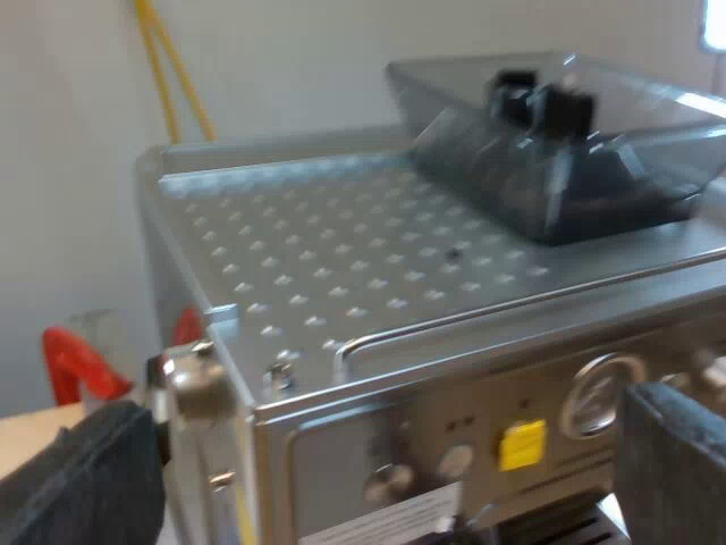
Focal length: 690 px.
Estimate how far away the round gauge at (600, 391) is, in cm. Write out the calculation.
Actual size ≈ 4.3 cm
Endpoints: (567, 436), (626, 356)
Size in the image = √((626 − 567)² + (436 − 356)²) = 99 px
Depth = focal length × actual size ÷ size in the image = 690 × 4.3 ÷ 99 = 30.0 cm
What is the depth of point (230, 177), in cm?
38.7
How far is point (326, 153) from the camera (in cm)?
42.2
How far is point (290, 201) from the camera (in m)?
0.371
